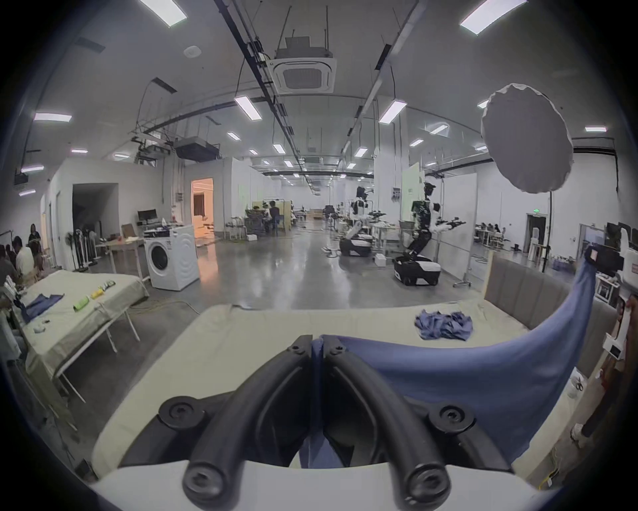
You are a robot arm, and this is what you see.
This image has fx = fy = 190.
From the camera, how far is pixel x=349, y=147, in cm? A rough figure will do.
747 centimetres
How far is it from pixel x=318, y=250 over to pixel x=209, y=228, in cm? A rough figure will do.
478 centimetres
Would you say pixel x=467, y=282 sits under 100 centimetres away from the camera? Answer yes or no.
no
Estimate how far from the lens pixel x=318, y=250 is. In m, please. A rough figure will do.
4.94 metres
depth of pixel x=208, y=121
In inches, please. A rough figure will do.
211 inches
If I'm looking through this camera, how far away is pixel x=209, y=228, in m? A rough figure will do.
6.69 metres
